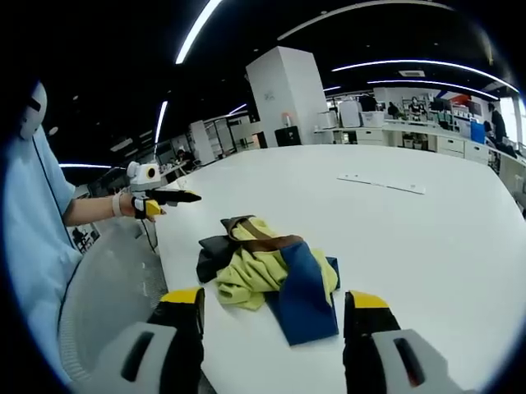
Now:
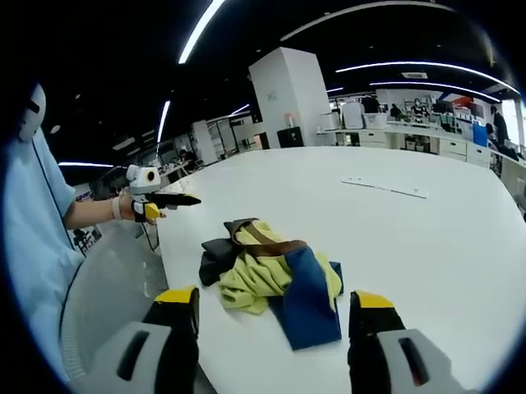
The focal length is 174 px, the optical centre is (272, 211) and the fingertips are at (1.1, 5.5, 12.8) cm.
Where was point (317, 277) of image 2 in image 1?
[312, 271]
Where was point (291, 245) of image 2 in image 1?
[286, 240]
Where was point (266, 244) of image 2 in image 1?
[262, 239]
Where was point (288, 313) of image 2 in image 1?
[284, 308]
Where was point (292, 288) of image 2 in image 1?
[287, 283]
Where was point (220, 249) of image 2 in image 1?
[217, 247]
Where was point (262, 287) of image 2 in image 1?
[258, 282]
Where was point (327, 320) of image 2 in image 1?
[323, 315]
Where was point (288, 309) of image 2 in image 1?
[284, 304]
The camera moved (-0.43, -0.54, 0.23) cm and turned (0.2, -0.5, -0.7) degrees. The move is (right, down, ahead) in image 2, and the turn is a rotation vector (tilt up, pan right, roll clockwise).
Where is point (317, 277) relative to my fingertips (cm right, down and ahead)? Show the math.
In image 1: (312, 271)
Lens distortion: small
With the camera's turn undone = (312, 271) rotated by (-0.2, 0.5, 0.7) degrees = (313, 272)
Shift in y = 272 - 277 = -5 px, too small to triangulate
Estimated depth ≈ 17.4 cm
Right of the camera ≈ 4.9 cm
Down from the camera ≈ 7.1 cm
Offset = (right, down, depth) - fingertips = (4.9, 7.1, 17.4) - (1.1, 5.5, 12.8) = (3.8, 1.6, 4.6) cm
Would closing now pinch that exact spot? no
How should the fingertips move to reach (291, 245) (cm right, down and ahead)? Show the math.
In image 1: (286, 240)
Lens distortion: small
With the camera's turn undone = (286, 240) rotated by (-0.2, 0.5, 0.7) degrees = (287, 241)
Shift in x = 287 - 291 = -4 px, too small to triangulate
Estimated depth ≈ 23.3 cm
Right of the camera ≈ 2.6 cm
Down from the camera ≈ 4.7 cm
Offset = (right, down, depth) - fingertips = (2.6, 4.7, 23.3) - (1.1, 5.5, 12.8) = (1.5, -0.8, 10.5) cm
Would closing now pinch that exact spot? no
